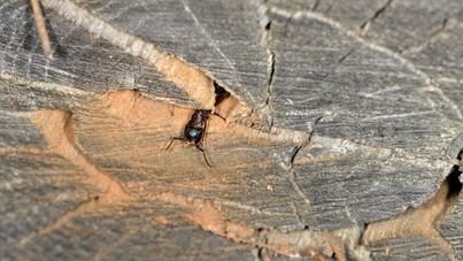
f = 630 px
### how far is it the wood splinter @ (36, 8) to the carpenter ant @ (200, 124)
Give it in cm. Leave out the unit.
2.7

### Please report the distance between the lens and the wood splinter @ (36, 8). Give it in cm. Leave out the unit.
7.8

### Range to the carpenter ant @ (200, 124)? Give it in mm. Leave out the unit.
89

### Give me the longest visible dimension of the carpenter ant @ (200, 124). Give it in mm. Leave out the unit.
12

